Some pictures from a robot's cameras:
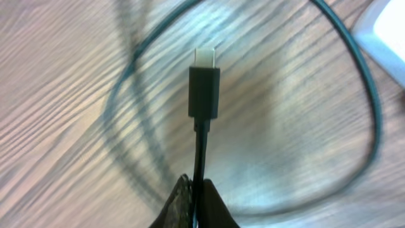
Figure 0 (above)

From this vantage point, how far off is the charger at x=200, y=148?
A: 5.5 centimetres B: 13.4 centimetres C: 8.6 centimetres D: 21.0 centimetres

C: 8.6 centimetres

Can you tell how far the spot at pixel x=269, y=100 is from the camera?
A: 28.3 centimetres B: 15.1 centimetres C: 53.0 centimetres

B: 15.1 centimetres

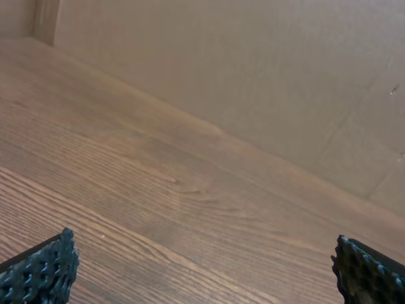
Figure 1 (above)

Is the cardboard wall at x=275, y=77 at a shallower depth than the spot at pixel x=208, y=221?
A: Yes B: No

B: No

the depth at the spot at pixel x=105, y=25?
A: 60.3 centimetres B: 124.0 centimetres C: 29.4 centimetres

A: 60.3 centimetres

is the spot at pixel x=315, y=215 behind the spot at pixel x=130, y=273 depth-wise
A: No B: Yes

B: Yes

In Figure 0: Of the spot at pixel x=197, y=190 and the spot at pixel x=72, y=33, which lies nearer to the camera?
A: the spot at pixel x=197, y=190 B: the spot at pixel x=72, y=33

A: the spot at pixel x=197, y=190

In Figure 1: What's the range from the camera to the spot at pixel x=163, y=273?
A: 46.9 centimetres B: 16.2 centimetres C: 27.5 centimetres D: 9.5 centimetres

C: 27.5 centimetres

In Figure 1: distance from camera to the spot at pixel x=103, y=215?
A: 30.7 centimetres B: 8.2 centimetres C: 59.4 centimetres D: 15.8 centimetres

A: 30.7 centimetres

